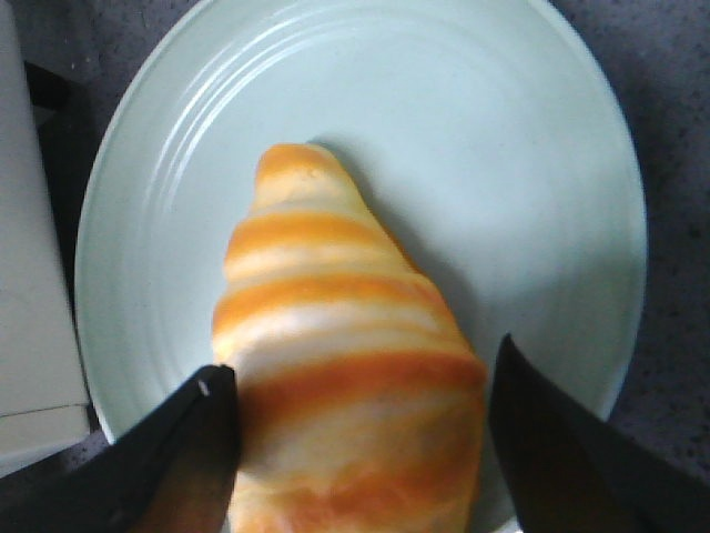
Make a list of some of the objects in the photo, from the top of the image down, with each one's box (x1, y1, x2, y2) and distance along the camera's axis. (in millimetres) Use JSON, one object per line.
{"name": "pale green plate", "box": [75, 0, 646, 439], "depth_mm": 166}
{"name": "white appliance", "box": [0, 0, 89, 476], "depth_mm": 187}

